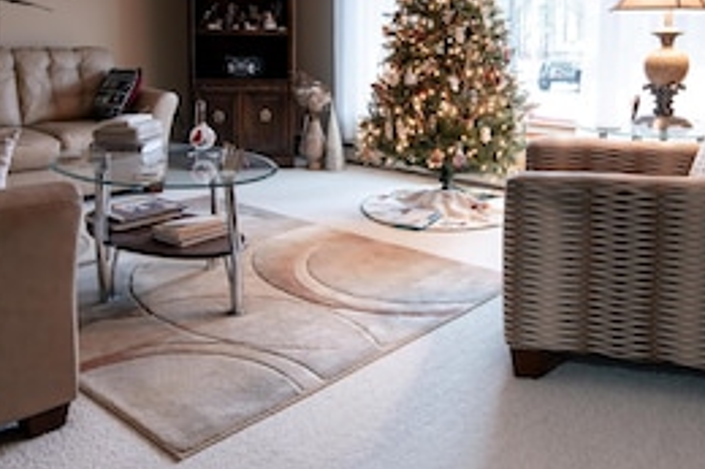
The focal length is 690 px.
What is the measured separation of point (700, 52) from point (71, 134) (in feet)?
11.7

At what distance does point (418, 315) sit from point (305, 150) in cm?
301

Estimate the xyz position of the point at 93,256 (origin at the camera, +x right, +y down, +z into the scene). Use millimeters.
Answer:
(-1154, 53, 3421)

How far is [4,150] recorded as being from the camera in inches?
91.0

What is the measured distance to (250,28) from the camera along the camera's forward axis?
528cm

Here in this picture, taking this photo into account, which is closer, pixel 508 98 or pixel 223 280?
pixel 223 280

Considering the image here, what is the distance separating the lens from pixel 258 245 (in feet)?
11.5

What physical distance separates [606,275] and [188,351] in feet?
4.48

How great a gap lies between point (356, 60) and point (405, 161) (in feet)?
4.38

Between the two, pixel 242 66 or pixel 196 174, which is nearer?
pixel 196 174

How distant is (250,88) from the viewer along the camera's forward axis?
528 centimetres

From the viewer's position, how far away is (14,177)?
3689 mm

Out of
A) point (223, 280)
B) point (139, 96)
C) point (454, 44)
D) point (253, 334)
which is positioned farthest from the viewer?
point (139, 96)

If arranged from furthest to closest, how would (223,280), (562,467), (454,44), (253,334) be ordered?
(454,44) → (223,280) → (253,334) → (562,467)

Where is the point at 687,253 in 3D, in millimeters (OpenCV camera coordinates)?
(969, 48, 1934)

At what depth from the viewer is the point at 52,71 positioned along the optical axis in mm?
4609

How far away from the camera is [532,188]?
2041mm

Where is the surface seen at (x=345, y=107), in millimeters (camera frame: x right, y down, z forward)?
(-34, -1036, 5417)

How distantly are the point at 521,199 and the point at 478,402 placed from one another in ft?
1.95

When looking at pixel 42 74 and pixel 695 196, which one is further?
pixel 42 74

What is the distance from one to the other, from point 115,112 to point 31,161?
28.8 inches

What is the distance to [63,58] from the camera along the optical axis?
468 centimetres

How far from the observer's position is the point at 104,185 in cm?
276
